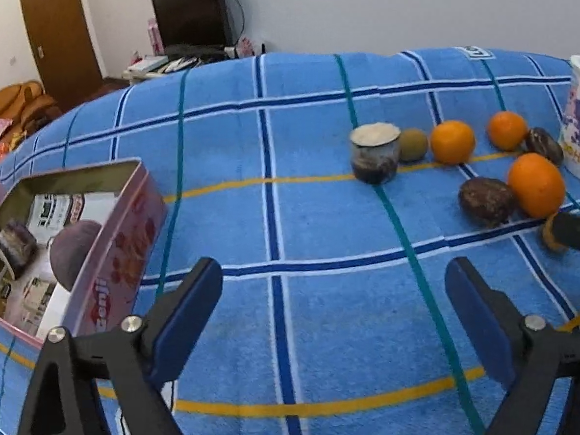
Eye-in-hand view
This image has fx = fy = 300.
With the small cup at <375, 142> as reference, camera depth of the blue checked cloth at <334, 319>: closer.
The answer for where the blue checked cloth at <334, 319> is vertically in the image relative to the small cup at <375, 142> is down.
